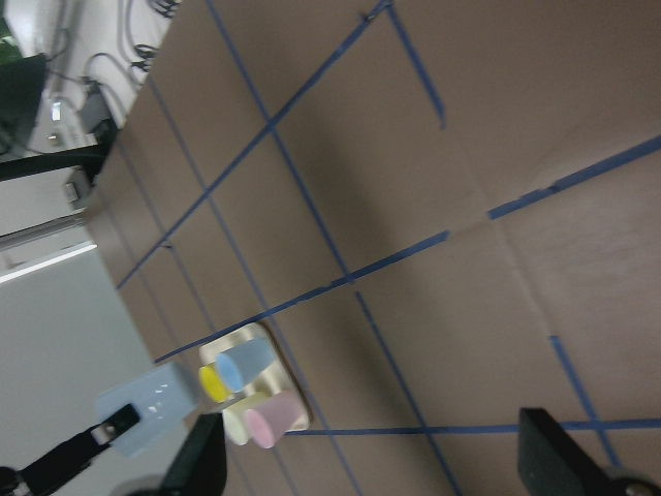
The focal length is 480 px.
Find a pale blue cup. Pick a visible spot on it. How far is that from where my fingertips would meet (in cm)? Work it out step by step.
Where the fingertips would meet: pixel (367, 421), depth ~ 16.0 cm
Pale blue cup: pixel (240, 364), depth ~ 74.7 cm
Forward = object depth - fingertip depth = 74.7 - 16.0 = 58.7 cm
Right of the fingertips ~ -15.6 cm
Down from the fingertips ~ 12.3 cm
Total distance = sqrt(forward**2 + right**2 + down**2) = sqrt(58.7**2 + (-15.6)**2 + 12.3**2) = 62.0 cm
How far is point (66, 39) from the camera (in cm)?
142.4
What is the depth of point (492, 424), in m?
0.552
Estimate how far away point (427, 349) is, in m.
0.576
